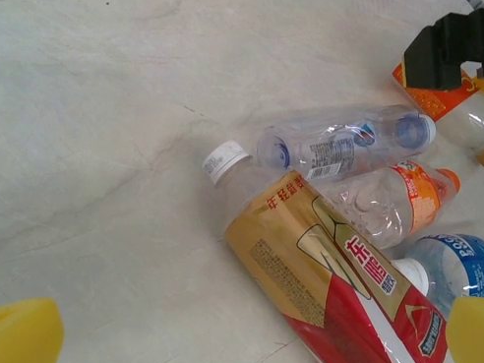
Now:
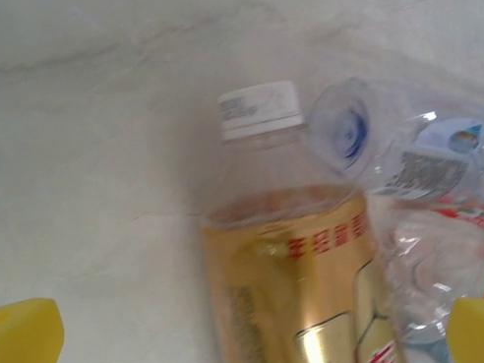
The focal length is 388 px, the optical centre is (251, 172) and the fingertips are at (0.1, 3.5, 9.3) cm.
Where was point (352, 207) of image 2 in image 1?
[291, 175]
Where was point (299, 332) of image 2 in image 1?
[297, 241]
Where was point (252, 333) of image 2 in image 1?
[277, 261]
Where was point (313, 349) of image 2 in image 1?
[309, 247]
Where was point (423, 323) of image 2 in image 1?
[379, 230]
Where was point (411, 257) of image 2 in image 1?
[349, 198]
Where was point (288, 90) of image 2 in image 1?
[233, 143]
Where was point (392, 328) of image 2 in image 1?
[351, 228]
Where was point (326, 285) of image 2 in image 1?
[298, 215]
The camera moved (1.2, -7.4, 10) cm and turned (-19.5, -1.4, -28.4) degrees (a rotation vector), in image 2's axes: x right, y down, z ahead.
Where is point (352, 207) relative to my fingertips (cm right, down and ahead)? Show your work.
Same point in image 1: (291, 175)
Lens distortion: small
Without the rotation = (291, 175) rotated by (19.5, 1.4, 28.4) degrees = (329, 66)
Parallax in y = 66 - 207 = -141 px
Pixels from centre = 66 - 172 = -106 px
Depth = (focal length * move down - pixels from centre * move ahead) / parallax = (388 * (-7.4) - (-106) * 10) / (-141) = (-2871.2 - (-1060)) / (-141) = -1811.2 / (-141) = 12.8 cm
Right of the camera = (x - centre x) * depth / focal length = (352 - 251) * 12.8 / 388 = 3.3 cm
Down from the camera = (y - centre y) * depth / focal length = (207 - 172) * 12.8 / 388 = 1.2 cm
From the fingertips = (right, down, depth) - fingertips = (3.3, 1.2, 12.8) - (0.1, 3.5, 9.3) = (3.2, -2.3, 3.5) cm
Between the fingers? no
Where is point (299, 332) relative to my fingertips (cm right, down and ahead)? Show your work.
Same point in image 1: (297, 241)
Lens distortion: small
Without the rotation = (297, 241) rotated by (19.5, 1.4, 28.4) degrees = (300, 129)
Parallax in y = 129 - 332 = -203 px
Pixels from centre = 129 - 172 = -43 px
Depth = (focal length * move down - pixels from centre * move ahead) / parallax = (388 * (-7.4) - (-43) * 10) / (-203) = (-2871.2 - (-430)) / (-203) = -2441.2 / (-203) = 12.0 cm
Right of the camera = (x - centre x) * depth / focal length = (299 - 251) * 12.0 / 388 = 1.5 cm
Down from the camera = (y - centre y) * depth / focal length = (332 - 172) * 12.0 / 388 = 4.9 cm
From the fingertips = (right, down, depth) - fingertips = (1.5, 4.9, 12.0) - (0.1, 3.5, 9.3) = (1.4, 1.4, 2.7) cm
Between the fingers? no
